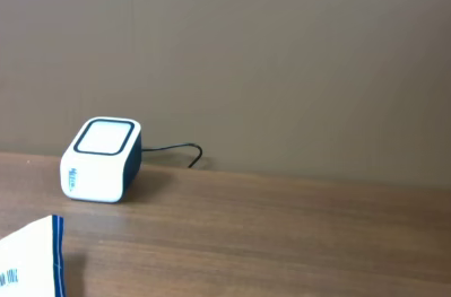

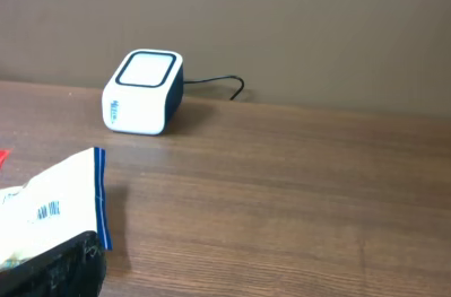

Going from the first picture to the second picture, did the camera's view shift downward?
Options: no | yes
yes
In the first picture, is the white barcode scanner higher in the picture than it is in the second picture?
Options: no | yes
no
